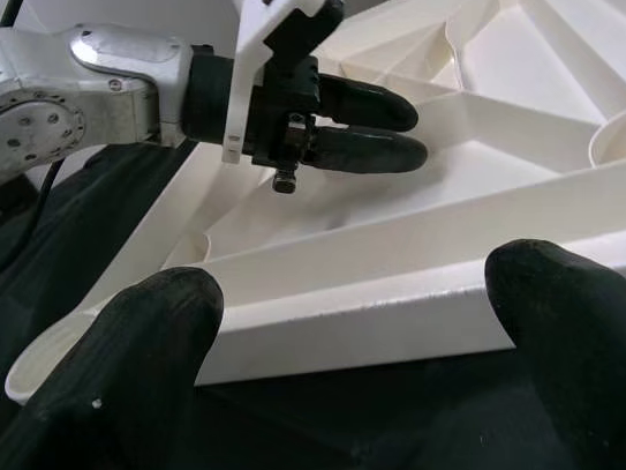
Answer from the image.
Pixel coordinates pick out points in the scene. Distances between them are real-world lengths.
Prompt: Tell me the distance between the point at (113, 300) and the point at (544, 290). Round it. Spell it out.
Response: seven centimetres

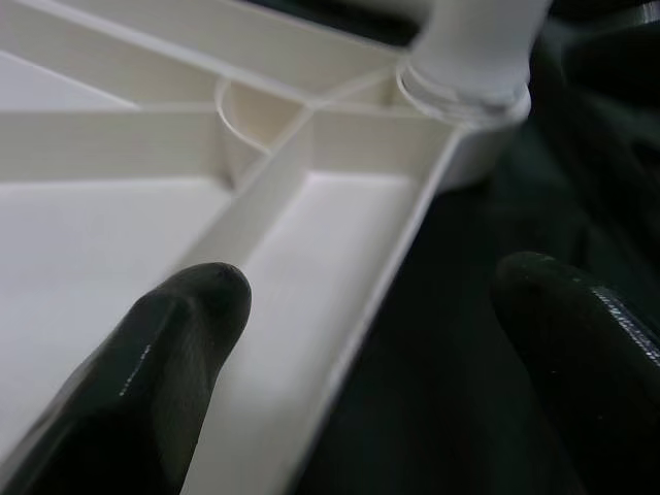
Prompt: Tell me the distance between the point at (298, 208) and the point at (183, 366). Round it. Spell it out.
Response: twelve centimetres

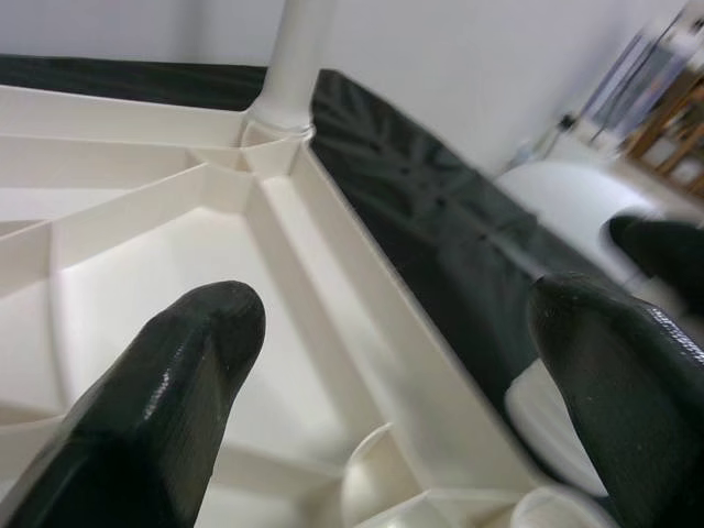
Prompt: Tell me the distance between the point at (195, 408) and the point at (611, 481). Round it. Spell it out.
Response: seven centimetres

